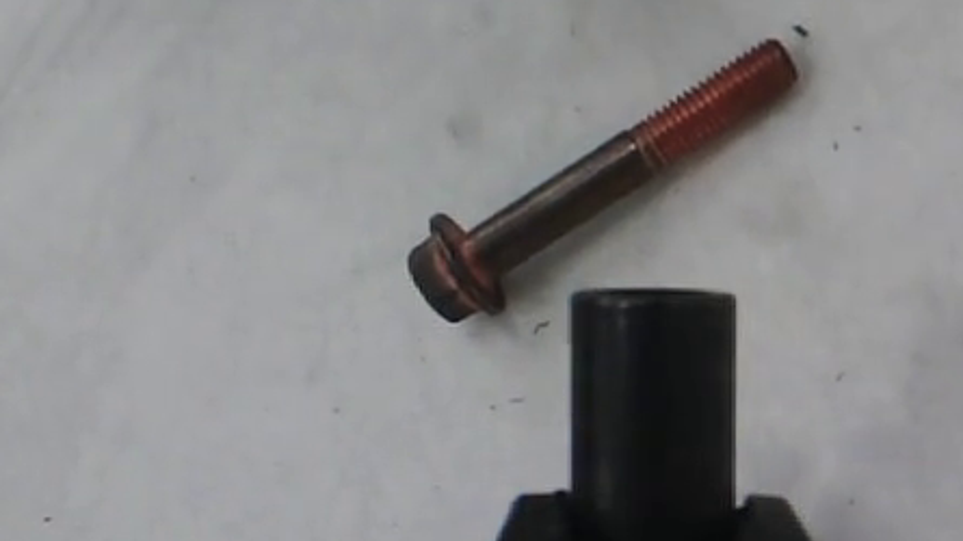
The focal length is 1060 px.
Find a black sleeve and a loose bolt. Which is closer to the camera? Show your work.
Black sleeve: pixel (652, 433), depth ≈ 11.2 cm
Loose bolt: pixel (602, 182), depth ≈ 18.5 cm
Depths: 11.2 < 18.5
Answer: black sleeve
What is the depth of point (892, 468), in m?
0.169
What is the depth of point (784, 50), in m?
0.182
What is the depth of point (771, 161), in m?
0.184
